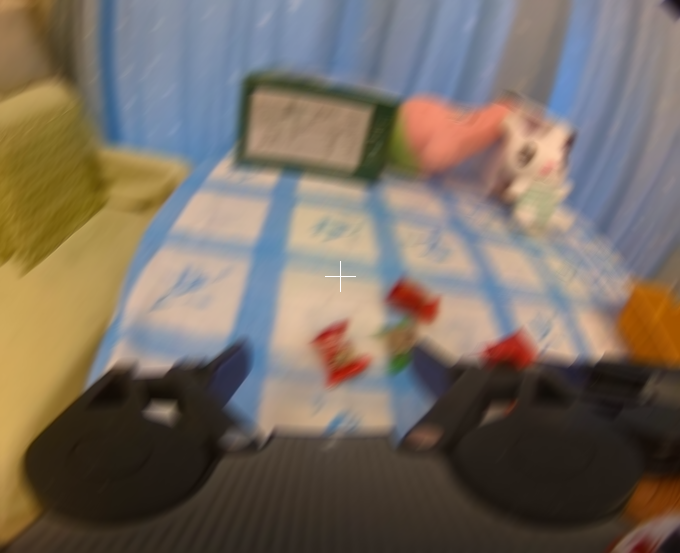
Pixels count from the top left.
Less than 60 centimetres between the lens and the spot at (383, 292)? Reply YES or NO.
YES
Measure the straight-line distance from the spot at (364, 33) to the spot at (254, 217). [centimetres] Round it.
My estimate is 59 centimetres.
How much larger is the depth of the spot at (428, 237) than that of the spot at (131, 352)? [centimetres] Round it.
Around 19 centimetres, I think.
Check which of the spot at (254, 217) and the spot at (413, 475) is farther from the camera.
It would be the spot at (254, 217).
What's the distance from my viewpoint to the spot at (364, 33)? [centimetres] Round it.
Roughly 60 centimetres from the viewpoint.
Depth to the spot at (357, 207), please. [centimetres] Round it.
I'd estimate 38 centimetres.
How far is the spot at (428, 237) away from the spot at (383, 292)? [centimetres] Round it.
About 12 centimetres, straight-line.
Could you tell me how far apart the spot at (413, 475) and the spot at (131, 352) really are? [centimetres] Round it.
It's about 20 centimetres.
